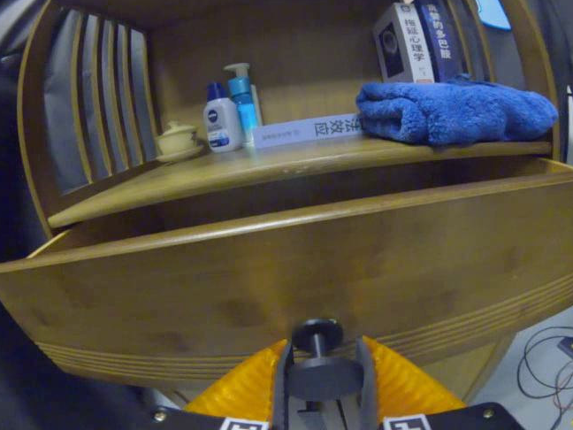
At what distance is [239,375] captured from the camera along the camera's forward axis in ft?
0.33

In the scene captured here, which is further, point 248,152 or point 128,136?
point 128,136

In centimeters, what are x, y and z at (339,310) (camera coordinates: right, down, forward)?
(2.7, 5.7, 14.1)

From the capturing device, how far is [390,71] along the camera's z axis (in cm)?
43.1

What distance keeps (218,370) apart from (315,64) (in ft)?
1.86

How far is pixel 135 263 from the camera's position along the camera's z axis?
0.437ft

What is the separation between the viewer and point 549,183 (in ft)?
0.39

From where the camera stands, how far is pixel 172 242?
0.13 metres

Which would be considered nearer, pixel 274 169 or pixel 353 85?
pixel 274 169

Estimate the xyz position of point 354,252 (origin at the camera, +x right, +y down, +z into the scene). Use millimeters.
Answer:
(31, 20, 130)

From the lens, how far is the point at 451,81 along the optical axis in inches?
11.61

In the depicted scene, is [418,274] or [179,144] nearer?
[418,274]

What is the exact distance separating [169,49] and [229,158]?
39.9 cm

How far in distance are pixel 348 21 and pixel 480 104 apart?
0.45m

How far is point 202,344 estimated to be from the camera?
0.15 m

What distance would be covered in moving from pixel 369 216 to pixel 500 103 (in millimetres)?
183

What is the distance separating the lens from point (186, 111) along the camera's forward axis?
20.81 inches

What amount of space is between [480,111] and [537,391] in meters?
0.93

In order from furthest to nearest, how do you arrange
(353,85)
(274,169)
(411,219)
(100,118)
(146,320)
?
(353,85)
(100,118)
(274,169)
(146,320)
(411,219)

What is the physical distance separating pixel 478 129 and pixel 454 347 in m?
0.19

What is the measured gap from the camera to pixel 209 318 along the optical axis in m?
0.14

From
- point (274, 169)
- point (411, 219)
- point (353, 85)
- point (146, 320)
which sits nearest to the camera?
point (411, 219)

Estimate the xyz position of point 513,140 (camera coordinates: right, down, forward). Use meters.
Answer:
(0.201, -0.085, 0.196)
